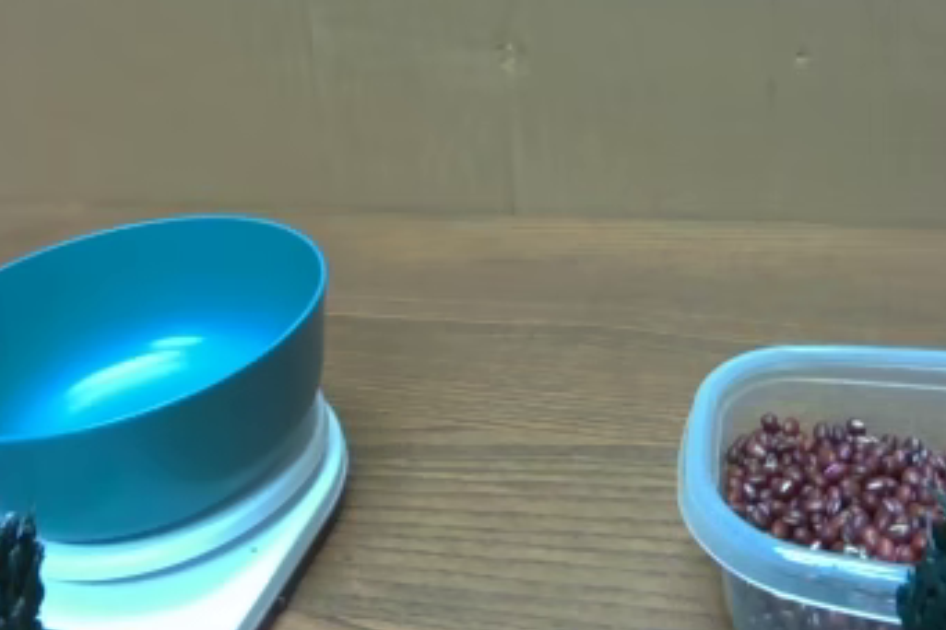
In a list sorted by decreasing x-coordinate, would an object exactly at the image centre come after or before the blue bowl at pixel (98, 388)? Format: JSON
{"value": "before"}
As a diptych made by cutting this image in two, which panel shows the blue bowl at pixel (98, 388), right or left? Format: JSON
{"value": "left"}
